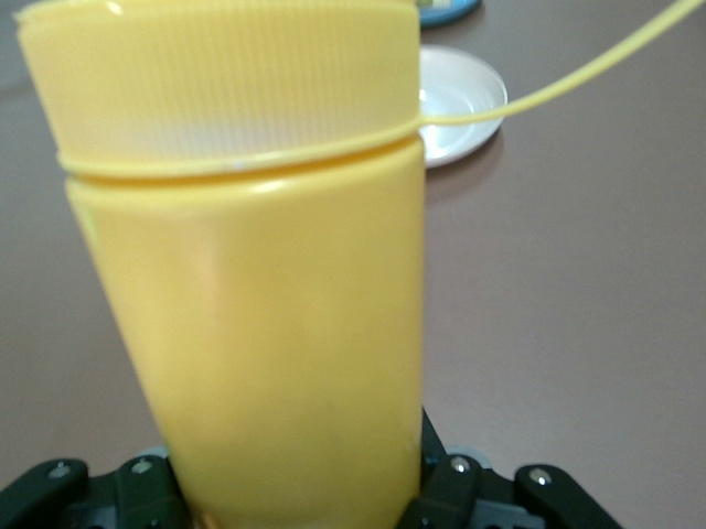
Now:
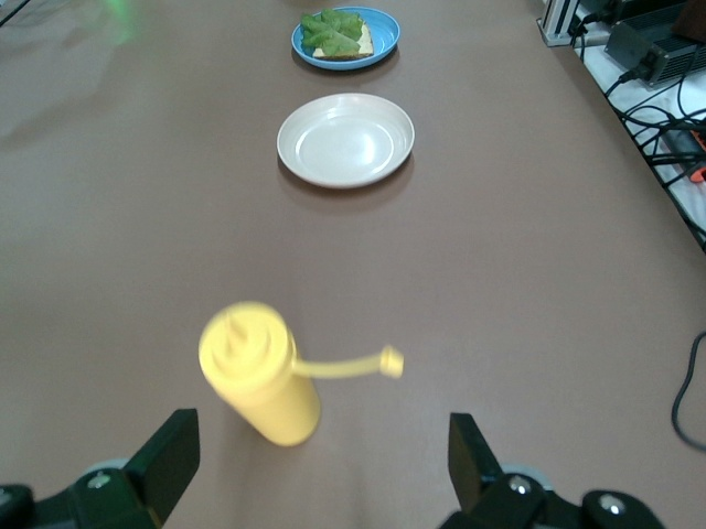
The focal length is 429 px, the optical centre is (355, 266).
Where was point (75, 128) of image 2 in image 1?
hidden
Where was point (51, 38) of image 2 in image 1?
out of view
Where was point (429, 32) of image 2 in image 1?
out of view
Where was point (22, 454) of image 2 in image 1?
out of view
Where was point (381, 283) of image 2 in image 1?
[448, 313]
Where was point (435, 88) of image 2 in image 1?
[534, 50]
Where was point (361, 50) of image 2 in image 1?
[435, 4]
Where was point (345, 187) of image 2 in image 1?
hidden
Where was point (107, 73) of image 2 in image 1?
hidden
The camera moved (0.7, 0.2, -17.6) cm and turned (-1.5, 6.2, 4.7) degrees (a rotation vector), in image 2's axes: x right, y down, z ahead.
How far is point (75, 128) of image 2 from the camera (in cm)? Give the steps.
Same point in image 1: hidden, so can't triangulate
Depth by eye ~ 71.1 cm
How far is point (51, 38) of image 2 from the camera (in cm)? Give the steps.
Same point in image 1: out of view, so can't triangulate
Depth by eye ~ 88.9 cm
